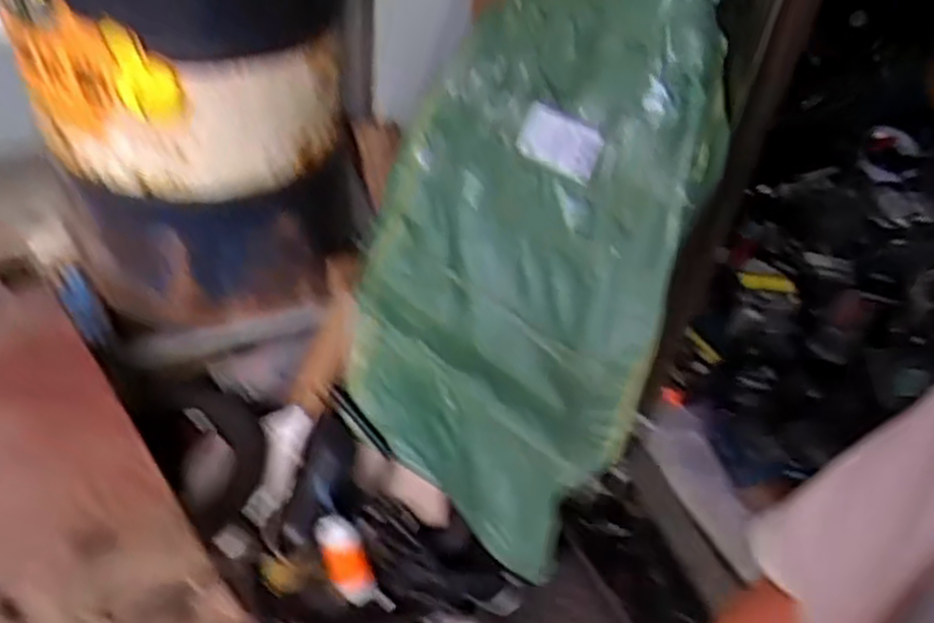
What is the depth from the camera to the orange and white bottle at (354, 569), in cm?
149.2
